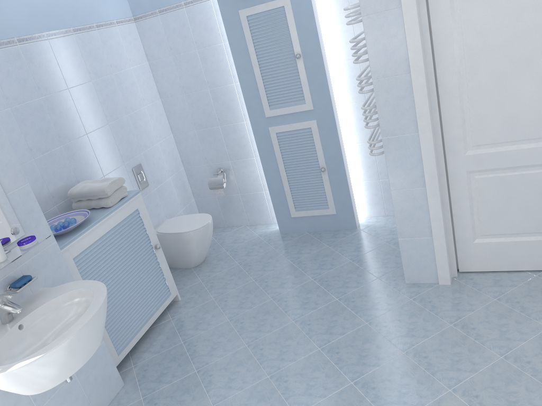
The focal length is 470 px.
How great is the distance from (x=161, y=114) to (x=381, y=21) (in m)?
2.39

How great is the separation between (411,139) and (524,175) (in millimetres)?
661

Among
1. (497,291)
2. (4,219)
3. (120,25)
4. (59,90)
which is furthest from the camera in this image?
(120,25)

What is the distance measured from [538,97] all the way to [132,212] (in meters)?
2.51

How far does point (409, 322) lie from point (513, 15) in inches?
67.3

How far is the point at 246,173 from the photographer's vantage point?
4.27m

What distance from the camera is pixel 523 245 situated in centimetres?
280

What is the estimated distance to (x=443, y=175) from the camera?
8.97ft

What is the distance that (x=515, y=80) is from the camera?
2436mm

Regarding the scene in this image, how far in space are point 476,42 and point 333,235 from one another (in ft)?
6.33

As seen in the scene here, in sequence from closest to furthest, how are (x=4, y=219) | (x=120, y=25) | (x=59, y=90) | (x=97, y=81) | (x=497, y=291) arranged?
(x=4, y=219)
(x=497, y=291)
(x=59, y=90)
(x=97, y=81)
(x=120, y=25)

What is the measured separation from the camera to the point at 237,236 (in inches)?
172

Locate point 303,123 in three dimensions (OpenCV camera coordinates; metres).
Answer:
(0.25, -0.62, 3.66)

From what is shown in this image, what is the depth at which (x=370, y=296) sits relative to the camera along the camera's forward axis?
119 inches

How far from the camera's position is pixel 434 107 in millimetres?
2584

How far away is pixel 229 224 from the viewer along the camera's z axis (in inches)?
181

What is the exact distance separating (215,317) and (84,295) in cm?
116

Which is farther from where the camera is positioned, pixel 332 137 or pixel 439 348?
pixel 332 137

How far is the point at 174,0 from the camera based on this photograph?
3791mm

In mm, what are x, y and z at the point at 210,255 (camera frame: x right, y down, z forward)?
(-536, 461, 4151)

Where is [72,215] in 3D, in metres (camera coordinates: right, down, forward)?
(-1.25, 0.08, 2.96)

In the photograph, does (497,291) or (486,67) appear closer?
(486,67)

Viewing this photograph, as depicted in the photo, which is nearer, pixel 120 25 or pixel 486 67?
pixel 486 67
